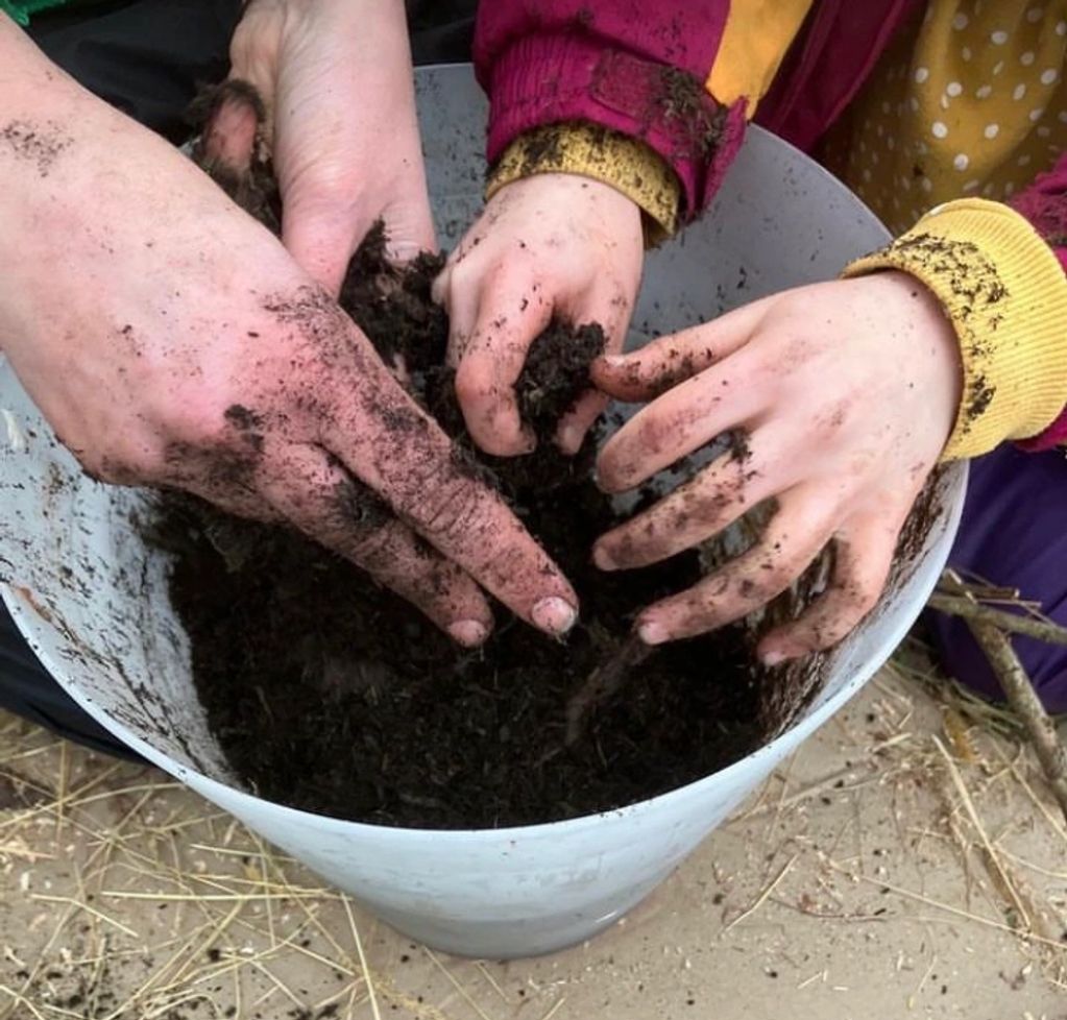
- Depth estimate for the yellow ribbed cuff near (597, 166), please. (Unit: centimetres)
- The camera is separated from the yellow ribbed cuff near (597, 166) by 63 cm.
